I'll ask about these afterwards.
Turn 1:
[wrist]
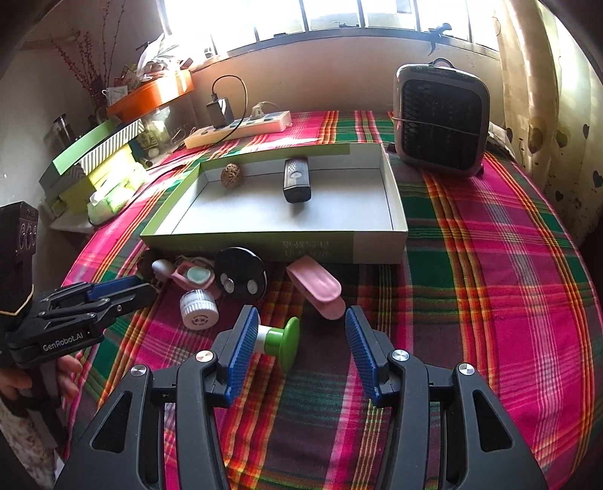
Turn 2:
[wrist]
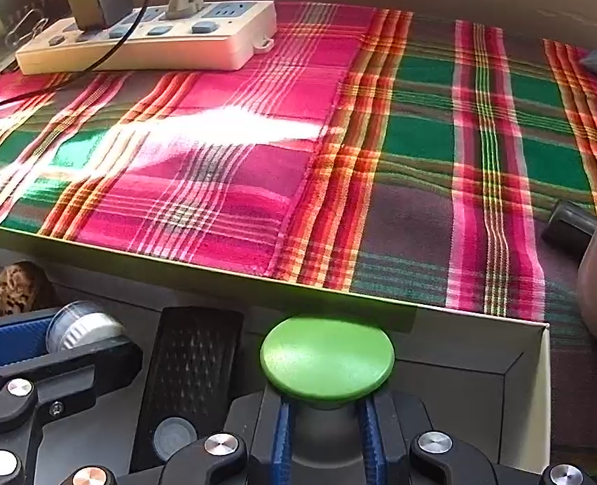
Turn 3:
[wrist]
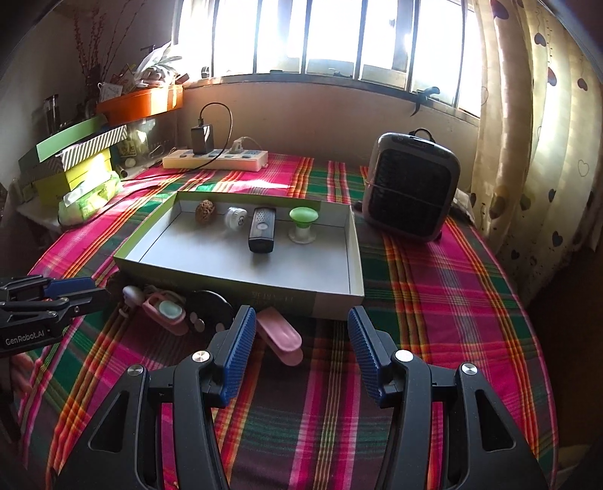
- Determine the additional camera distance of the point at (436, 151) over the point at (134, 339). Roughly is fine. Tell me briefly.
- by 6 centimeters
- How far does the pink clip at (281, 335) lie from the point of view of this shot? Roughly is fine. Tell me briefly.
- 15 centimeters.
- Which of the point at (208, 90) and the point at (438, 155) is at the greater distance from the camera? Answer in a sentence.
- I'd go with the point at (208, 90).
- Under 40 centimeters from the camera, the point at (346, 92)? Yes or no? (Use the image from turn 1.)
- no
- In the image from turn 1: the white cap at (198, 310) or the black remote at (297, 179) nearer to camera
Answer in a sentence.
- The white cap is nearer.
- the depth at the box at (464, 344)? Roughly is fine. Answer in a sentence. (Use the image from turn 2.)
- I'd estimate 12 centimeters.
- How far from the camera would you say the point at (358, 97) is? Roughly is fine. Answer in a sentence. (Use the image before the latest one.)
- The camera is 24 centimeters from the point at (358, 97).
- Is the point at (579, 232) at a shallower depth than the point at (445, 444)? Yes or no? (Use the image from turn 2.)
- no
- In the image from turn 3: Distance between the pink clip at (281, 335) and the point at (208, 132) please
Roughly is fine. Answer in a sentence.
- That's roughly 47 centimeters.
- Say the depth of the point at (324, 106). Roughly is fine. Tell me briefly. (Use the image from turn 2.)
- Looks like 24 centimeters.
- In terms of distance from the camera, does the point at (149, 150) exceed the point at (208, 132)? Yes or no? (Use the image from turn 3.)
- yes
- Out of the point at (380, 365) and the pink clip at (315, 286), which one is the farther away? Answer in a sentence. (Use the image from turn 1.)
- The farther one is the pink clip at (315, 286).
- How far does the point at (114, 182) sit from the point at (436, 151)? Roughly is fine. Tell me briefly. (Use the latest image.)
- Best guess: 54 centimeters.
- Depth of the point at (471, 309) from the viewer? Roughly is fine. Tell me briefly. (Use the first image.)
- Roughly 13 centimeters.
